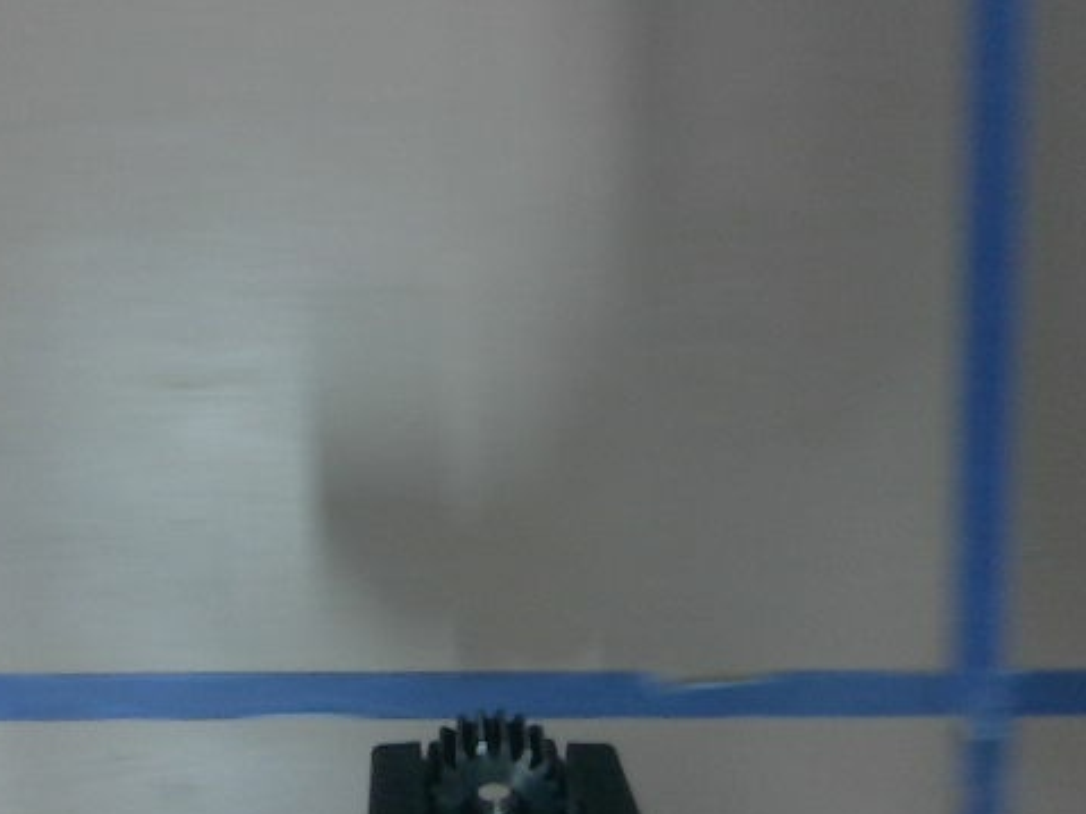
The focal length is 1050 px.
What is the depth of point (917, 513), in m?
0.203
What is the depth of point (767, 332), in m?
0.197
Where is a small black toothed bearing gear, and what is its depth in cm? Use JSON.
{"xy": [493, 769], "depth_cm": 14.8}
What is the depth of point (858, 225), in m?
0.193
